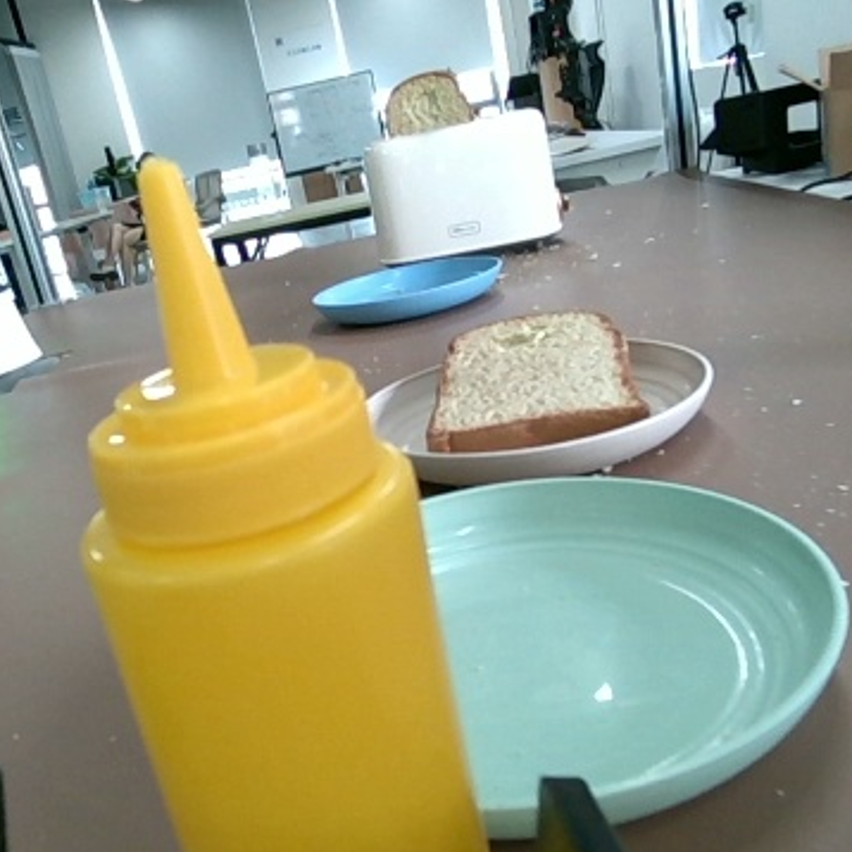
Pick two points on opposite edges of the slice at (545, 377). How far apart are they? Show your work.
Actual size ~ 10.8 cm
Edge pixels: (438, 397), (630, 363)
Size in the image = sqrt((630 - 438)**2 + (397 - 363)**2) = 195 px
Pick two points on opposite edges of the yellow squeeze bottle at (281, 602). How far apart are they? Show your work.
Actual size ~ 4.3 cm
Edge pixels: (111, 637), (426, 574)
Size in the image = sqrt((426 - 111)**2 + (637 - 574)**2) = 321 px
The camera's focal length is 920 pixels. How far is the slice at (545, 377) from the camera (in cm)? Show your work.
Depth = focal length * actual size / size in the image = 920 * 10.8 / 195 = 51.0 cm
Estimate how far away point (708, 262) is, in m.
0.86
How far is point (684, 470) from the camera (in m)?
0.43
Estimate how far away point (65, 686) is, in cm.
36.5
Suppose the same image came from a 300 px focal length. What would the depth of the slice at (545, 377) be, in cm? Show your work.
Depth = focal length * actual size / size in the image = 300 * 10.8 / 195 = 16.6 cm
